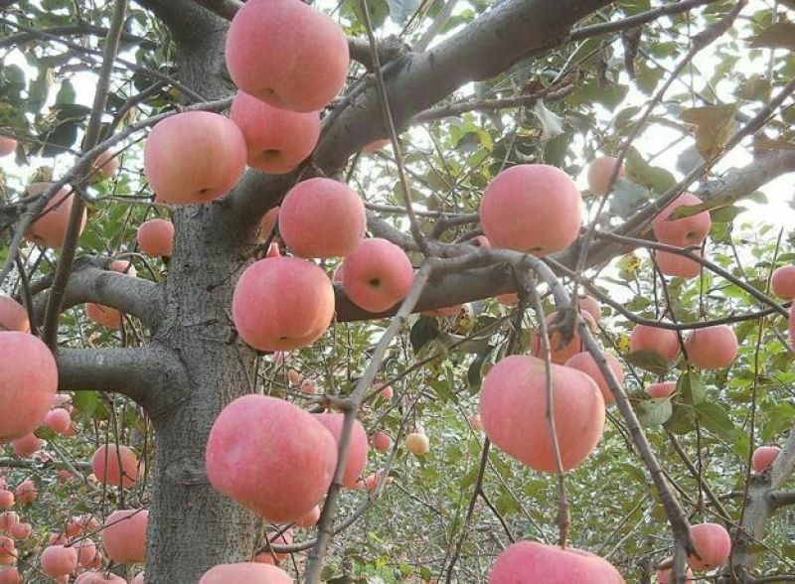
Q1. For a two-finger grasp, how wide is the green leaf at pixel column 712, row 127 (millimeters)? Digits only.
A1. 46

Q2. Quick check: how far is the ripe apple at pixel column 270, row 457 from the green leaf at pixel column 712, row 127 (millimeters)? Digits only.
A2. 484

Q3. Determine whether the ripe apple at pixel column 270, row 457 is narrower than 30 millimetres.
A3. No

